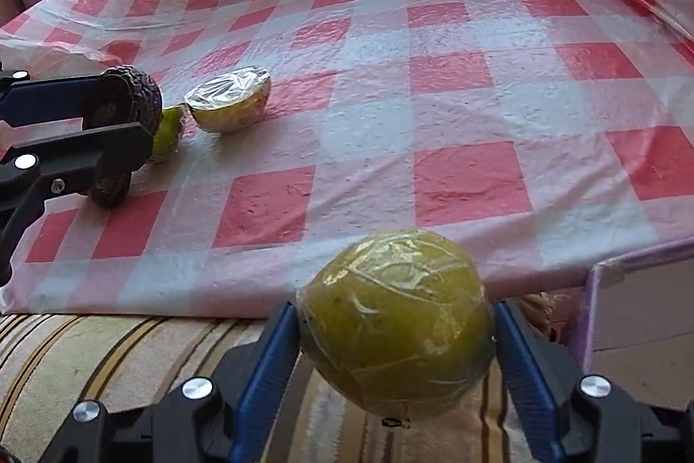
### If you stood facing the lens, would the dark round fruit near (128, 95) be on your right compared to the plastic-wrapped green-yellow fruit near (398, 314)?
a) yes b) no
a

### Going to the plastic-wrapped green-yellow fruit near (398, 314) after the dark round fruit near (128, 95), would the gripper head left or right?
a) left b) right
b

